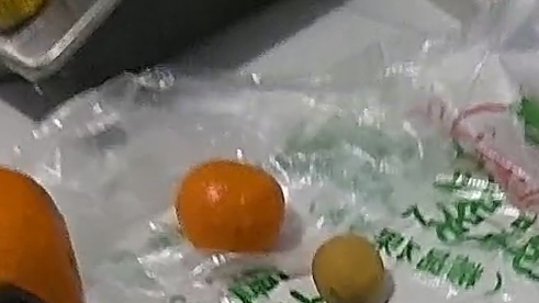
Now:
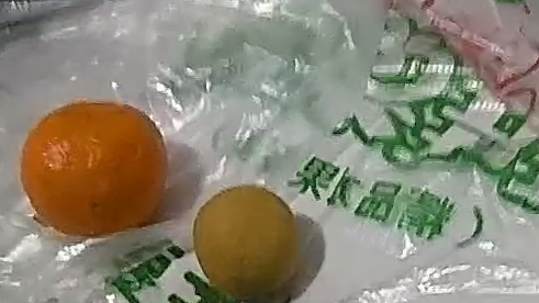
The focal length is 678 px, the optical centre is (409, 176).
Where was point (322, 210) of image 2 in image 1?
[392, 262]
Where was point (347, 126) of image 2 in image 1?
[411, 212]
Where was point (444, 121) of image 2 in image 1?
[477, 217]
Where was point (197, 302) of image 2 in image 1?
out of view
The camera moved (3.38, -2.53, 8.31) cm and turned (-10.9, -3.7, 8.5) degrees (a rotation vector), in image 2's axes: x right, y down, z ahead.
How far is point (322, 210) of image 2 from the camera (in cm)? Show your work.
In image 1: (392, 262)
Lens distortion: small
Corrected for the turn = (392, 262) rotated by (10.9, 3.7, -8.5) degrees = (439, 131)
Parallax in x = 439 - 322 = 117 px
Pixels from centre = 439 - 409 = 30 px
Depth = (focal length * move right - pixels from centre * move ahead) / parallax = (678 * 3.38 - 30 * 8.31) / 117 = (2291.64 - 249.3) / 117 = 2042.34 / 117 = 17.5 cm
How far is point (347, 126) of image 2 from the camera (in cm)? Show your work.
In image 1: (411, 212)
Lens distortion: small
Corrected for the turn = (411, 212) rotated by (10.9, 3.7, -8.5) degrees = (451, 79)
Parallax in x = 451 - 347 = 104 px
Pixels from centre = 451 - 409 = 42 px
Depth = (focal length * move right - pixels from centre * move ahead) / parallax = (678 * 3.38 - 42 * 8.31) / 104 = (2291.64 - 349.02) / 104 = 1942.62 / 104 = 18.7 cm
